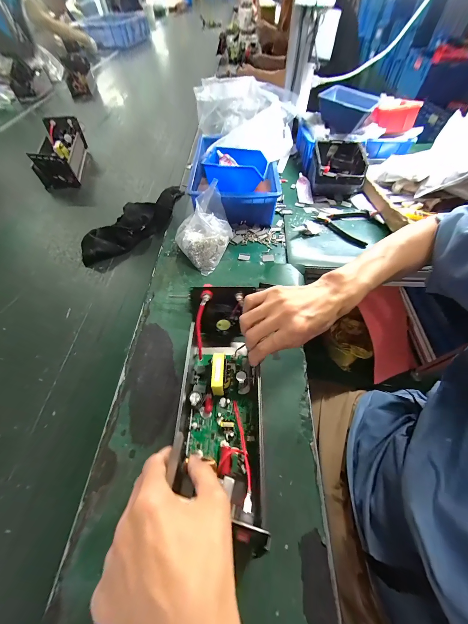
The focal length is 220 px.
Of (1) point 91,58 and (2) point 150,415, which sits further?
(1) point 91,58

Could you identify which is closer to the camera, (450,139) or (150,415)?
(150,415)

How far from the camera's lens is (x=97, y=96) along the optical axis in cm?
100.7

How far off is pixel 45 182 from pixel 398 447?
0.98 meters

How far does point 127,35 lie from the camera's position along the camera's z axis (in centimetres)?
137.0

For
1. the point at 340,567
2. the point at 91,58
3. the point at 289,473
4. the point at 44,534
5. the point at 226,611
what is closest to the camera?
the point at 226,611

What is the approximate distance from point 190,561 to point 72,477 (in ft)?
1.38

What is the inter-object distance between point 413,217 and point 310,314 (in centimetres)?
43.2

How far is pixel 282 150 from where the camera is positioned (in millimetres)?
594

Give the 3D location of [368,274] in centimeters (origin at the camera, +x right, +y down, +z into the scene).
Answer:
(17.2, -4.8, 28.7)

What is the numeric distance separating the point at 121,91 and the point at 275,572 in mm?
2926

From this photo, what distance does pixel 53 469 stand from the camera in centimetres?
40.6

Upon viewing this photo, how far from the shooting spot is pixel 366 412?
417mm

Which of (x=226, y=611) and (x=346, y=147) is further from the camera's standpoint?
(x=346, y=147)

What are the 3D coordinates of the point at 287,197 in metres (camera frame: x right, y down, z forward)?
(0.141, -0.303, 0.593)

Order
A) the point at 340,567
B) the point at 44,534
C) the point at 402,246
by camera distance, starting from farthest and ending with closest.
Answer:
the point at 44,534 → the point at 340,567 → the point at 402,246

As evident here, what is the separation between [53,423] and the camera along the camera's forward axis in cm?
43.7

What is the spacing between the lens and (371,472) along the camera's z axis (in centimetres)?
35.8

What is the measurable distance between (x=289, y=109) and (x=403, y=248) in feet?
1.66

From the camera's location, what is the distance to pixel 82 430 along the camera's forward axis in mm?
462

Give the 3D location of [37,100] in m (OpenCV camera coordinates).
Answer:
(-0.850, -0.916, 0.972)

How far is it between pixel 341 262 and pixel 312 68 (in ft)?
1.60

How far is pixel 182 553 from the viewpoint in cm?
13.9
